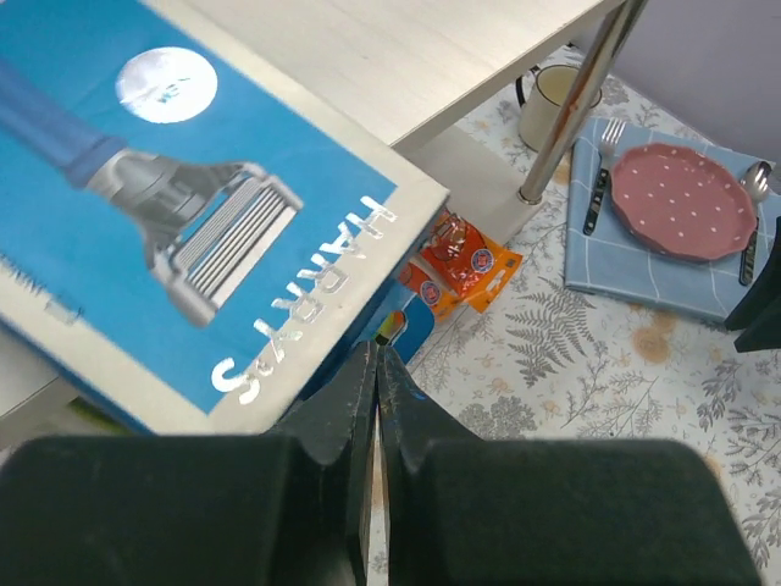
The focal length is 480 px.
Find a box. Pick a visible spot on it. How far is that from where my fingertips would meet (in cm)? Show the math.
Where the fingertips would meet: pixel (376, 355), depth ~ 14.9 cm
Box: pixel (208, 232), depth ~ 14.0 cm
Forward = object depth - fingertip depth = 14.0 - 14.9 = -0.9 cm
Right of the fingertips ~ -4.9 cm
Down from the fingertips ~ -3.7 cm
Straight-line distance = sqrt(forward**2 + right**2 + down**2) = sqrt((-0.9)**2 + (-4.9)**2 + (-3.7)**2) = 6.2 cm
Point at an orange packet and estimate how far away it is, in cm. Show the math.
Pixel: (476, 267)
Edge pixels: (450, 286), (483, 234)
Apparent size = sqrt((483 - 450)**2 + (286 - 234)**2) = 62 px
True size ~ 6.3 cm
Distance from the camera = focal length * true size / apparent size = 480 * 6.3 / 62 = 48.8 cm
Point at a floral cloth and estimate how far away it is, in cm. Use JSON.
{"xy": [557, 363], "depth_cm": 53.7}
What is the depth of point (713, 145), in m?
0.713
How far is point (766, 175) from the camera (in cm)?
67.0
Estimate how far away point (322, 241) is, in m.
0.144
